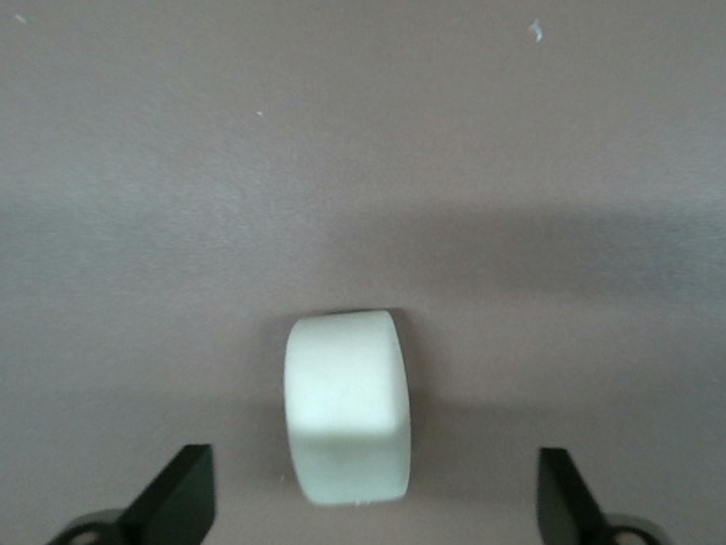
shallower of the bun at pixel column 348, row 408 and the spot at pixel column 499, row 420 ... bun at pixel column 348, row 408
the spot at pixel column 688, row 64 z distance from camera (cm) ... 18.6
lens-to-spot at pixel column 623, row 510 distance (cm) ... 19.7
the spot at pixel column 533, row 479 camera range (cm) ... 20.0
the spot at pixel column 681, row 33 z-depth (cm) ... 18.6
